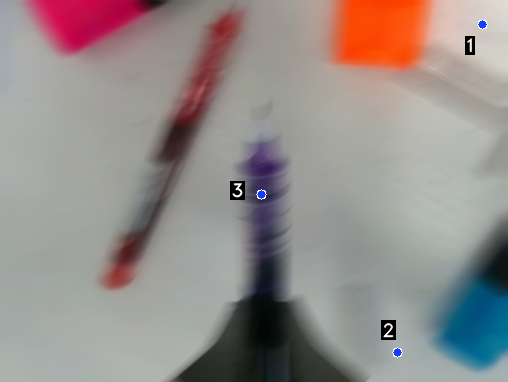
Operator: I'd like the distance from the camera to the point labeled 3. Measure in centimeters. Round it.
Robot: 12
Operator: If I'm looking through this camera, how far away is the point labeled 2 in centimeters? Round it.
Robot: 22
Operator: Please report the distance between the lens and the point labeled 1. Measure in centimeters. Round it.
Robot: 18
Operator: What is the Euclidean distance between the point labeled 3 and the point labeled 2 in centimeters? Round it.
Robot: 14
